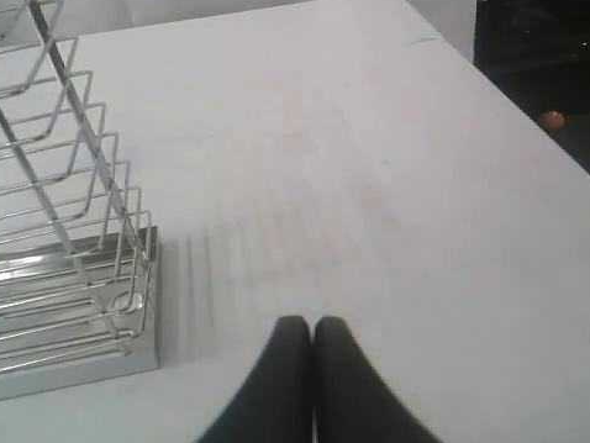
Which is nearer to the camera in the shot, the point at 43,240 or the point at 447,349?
the point at 447,349

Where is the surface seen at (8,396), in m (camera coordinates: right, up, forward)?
(-0.139, -0.085, 0.303)

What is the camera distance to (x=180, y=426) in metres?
0.281

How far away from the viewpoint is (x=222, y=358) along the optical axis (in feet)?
1.011

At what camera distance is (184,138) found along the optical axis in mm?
479

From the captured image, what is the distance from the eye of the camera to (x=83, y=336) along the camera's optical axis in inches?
12.58

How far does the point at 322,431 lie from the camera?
0.104m

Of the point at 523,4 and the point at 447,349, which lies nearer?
the point at 447,349

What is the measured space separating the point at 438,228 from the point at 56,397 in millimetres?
228

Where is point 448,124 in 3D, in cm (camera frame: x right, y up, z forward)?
(11.7, 7.4, 46.0)

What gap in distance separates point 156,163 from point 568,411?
12.49 inches

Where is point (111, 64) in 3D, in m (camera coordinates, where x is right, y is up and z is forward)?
(-0.183, 0.157, 0.608)

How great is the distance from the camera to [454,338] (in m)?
0.303

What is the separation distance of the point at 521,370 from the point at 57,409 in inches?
8.60

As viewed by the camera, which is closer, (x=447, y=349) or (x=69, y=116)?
(x=447, y=349)

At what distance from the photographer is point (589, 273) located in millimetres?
328

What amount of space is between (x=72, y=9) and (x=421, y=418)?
618 mm

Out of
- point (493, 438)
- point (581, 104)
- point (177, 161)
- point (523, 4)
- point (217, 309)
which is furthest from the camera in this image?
point (523, 4)

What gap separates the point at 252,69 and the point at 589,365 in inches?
15.55

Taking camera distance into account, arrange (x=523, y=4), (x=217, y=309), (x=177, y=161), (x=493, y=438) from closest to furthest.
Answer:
(x=493, y=438) → (x=217, y=309) → (x=177, y=161) → (x=523, y=4)

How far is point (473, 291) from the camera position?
32.5 centimetres

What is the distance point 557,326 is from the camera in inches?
11.92

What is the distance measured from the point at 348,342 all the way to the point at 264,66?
0.496 metres
